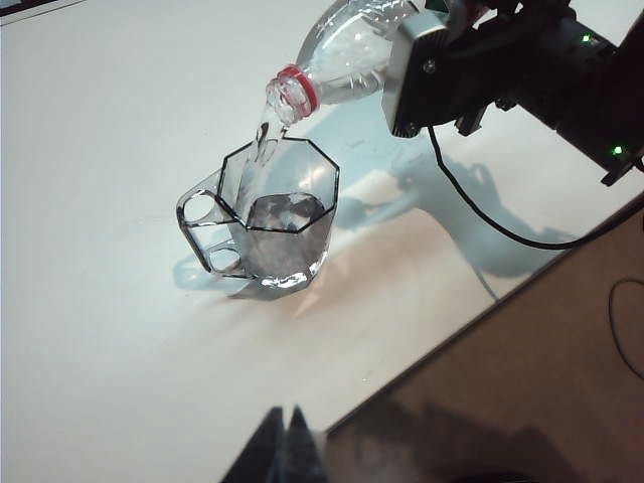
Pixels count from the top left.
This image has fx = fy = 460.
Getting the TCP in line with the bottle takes 1.5 cm right and 4.3 cm up.
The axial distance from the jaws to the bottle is 22.4 cm.
